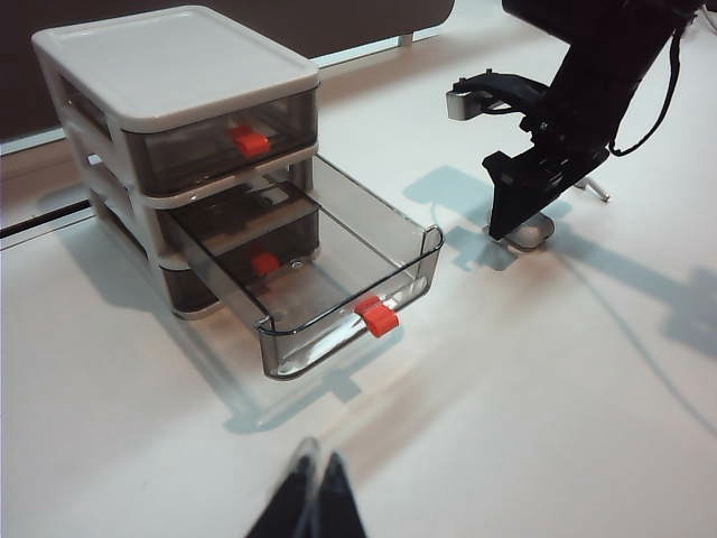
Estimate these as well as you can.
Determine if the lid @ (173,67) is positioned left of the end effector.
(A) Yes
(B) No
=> (A)
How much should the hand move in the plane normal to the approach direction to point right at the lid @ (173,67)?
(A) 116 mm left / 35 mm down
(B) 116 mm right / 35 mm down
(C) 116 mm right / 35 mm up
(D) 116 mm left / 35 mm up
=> (D)
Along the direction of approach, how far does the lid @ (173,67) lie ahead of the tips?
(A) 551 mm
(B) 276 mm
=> (B)
